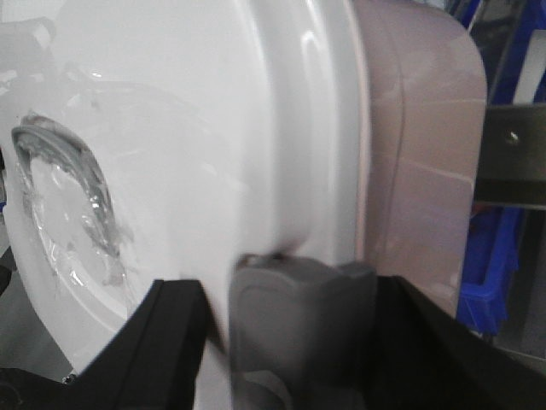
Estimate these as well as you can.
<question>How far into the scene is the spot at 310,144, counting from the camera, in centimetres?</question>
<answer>about 8.8 centimetres</answer>
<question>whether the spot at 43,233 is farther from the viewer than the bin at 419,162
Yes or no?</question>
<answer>yes</answer>
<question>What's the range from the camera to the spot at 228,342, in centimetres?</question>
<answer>about 10.2 centimetres</answer>
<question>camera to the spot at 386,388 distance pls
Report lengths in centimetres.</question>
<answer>about 7.7 centimetres</answer>
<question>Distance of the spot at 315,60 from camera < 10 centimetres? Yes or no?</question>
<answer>yes</answer>
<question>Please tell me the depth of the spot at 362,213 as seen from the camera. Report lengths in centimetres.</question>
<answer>about 9.3 centimetres</answer>
